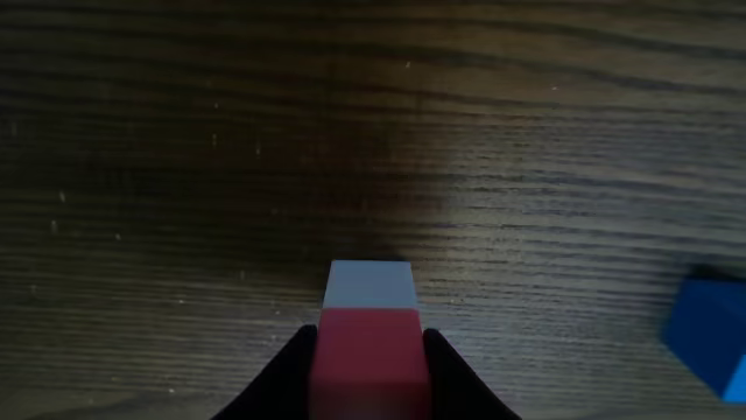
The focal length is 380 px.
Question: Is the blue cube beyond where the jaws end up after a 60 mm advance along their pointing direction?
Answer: no

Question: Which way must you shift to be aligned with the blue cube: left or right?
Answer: right

